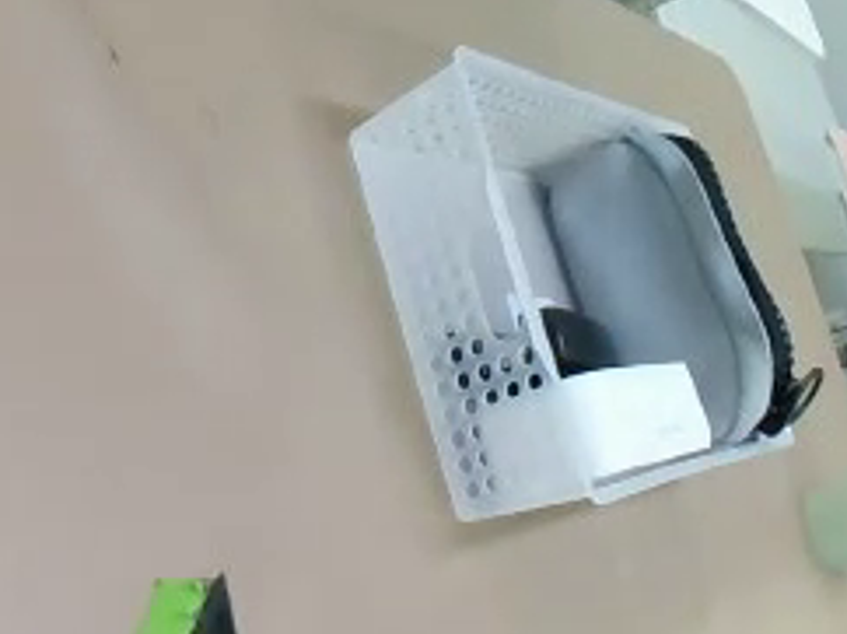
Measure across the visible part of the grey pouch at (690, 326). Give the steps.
True size ≈ 18.5 cm
Edges: (598, 147), (747, 437)
Size in pixels = √((747 − 598)² + (437 − 147)²) = 326 px
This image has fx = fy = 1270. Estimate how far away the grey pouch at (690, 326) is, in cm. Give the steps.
Distance = focal length × true size ÷ size in pixels = 1270 × 18.5 ÷ 326 = 72.1 cm
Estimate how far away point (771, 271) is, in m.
1.089
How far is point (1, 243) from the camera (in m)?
0.401
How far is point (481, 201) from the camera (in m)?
0.555
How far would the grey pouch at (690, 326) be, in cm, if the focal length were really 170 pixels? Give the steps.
Distance = focal length × true size ÷ size in pixels = 170 × 18.5 ÷ 326 = 9.6 cm
